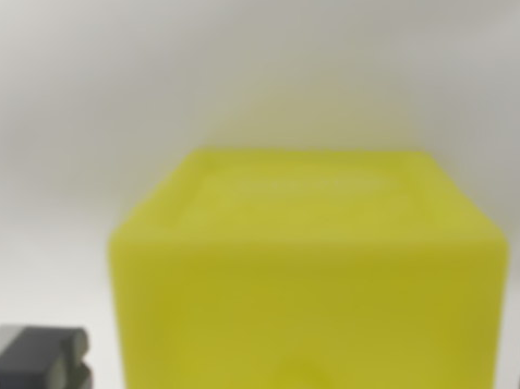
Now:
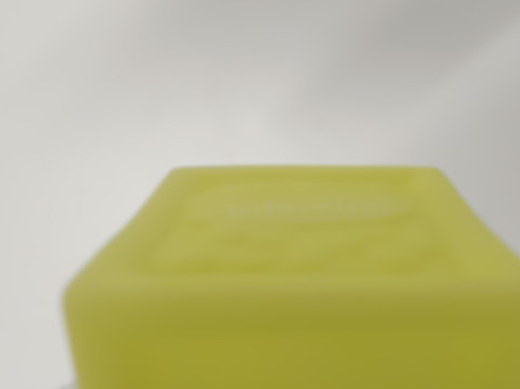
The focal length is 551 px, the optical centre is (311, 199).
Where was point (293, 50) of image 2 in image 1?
[266, 89]
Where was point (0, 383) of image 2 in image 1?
out of view
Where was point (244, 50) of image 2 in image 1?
[154, 89]
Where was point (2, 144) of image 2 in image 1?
out of view
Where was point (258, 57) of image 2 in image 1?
[187, 103]
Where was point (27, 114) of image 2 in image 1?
out of view
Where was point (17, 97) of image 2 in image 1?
out of view
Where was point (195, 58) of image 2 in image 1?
[44, 106]
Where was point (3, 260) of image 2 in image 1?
out of view
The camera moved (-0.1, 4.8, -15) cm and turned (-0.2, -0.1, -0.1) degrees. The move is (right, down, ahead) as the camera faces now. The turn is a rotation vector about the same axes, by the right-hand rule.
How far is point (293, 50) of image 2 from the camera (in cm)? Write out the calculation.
Match in image 1: (266, 89)
Lens distortion: small
With the camera's turn undone = (266, 89) rotated by (0.2, 0.1, 0.1) degrees = (267, 87)
Disparity in y = 87 - 50 = 37 px
Pixels from centre = 87 - 199 = -112 px
Depth = (focal length * move down - pixels from centre * move ahead) / disparity = (551 * 4.8 - (-112) * (-15)) / 37 = (2644.8 - 1680) / 37 = 964.8 / 37 = 26.1 cm
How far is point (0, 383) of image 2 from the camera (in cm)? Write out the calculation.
Match in image 1: out of view, so can't triangulate
Depth by eye: about 32.7 cm
